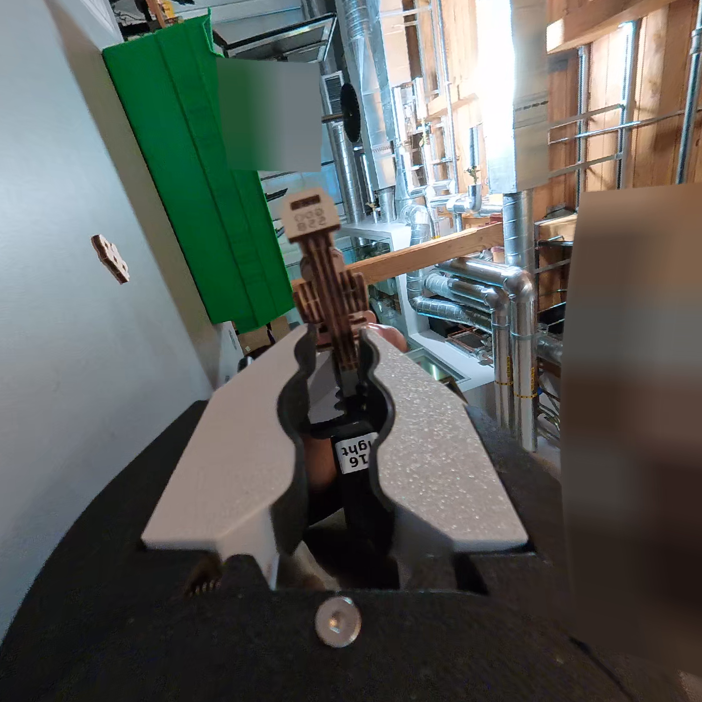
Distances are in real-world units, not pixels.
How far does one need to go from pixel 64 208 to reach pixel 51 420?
10.5cm

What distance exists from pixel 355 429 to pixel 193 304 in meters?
0.21

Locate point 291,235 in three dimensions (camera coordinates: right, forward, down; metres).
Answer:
(-0.022, 0.135, -0.041)

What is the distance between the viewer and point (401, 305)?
4707mm

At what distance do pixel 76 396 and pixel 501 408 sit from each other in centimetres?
351.1

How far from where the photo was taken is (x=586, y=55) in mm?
2698

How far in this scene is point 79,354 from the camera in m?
0.13

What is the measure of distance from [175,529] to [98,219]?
19.3 cm

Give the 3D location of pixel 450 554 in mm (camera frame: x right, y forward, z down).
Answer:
(16, 62, 35)

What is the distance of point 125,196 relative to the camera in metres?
0.26

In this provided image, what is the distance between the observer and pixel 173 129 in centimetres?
36.7

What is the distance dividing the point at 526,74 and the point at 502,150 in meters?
0.41

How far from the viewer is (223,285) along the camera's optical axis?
0.43 meters

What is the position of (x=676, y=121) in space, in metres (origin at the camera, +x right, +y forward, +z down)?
(1.935, 2.353, -1.362)

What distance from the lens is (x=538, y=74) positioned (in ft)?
7.92

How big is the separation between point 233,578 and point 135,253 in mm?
238

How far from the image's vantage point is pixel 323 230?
0.14m

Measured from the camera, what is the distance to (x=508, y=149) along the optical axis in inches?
100.87
